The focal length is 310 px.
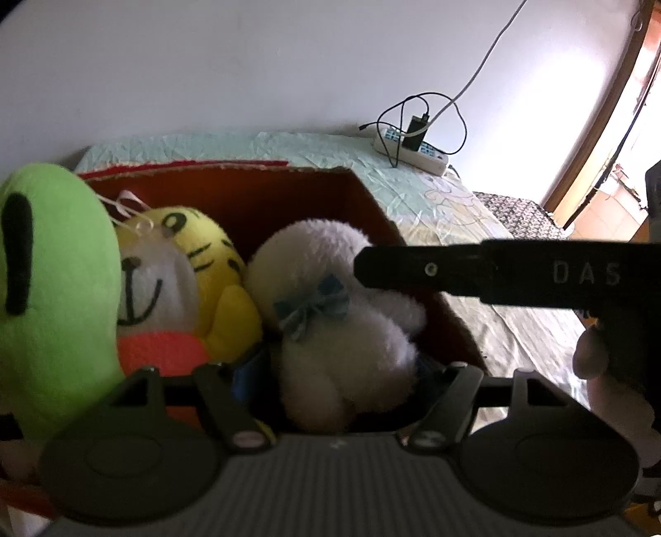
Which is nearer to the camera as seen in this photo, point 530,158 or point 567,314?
point 567,314

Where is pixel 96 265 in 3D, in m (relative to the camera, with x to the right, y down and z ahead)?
(-0.090, -0.003, 0.088)

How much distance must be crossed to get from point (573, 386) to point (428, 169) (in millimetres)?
497

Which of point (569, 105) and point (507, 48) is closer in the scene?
point (507, 48)

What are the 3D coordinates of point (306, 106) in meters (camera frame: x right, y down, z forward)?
(-0.066, -0.337, 0.552)

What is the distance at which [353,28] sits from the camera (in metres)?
0.450

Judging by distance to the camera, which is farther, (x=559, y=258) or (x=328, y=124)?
(x=328, y=124)

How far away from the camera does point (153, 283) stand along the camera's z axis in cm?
13.2

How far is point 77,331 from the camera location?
0.073m

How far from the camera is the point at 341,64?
1.656ft

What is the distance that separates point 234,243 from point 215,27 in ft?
1.403

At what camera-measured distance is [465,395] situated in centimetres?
7.9

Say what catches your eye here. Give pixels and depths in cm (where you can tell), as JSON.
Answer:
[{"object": "doorway", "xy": [612, 124]}, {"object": "green plush", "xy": [54, 289]}, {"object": "white plush bunny", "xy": [331, 298]}, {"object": "yellow tiger plush", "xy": [198, 271], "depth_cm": 14.4}, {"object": "red cardboard box", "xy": [289, 194], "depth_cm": 22.5}]

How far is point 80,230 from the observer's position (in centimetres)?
8.1

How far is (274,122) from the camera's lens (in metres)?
0.552

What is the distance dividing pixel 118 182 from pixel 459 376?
0.221 m

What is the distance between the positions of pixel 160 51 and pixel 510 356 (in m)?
0.687

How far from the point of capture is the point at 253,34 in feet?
1.310
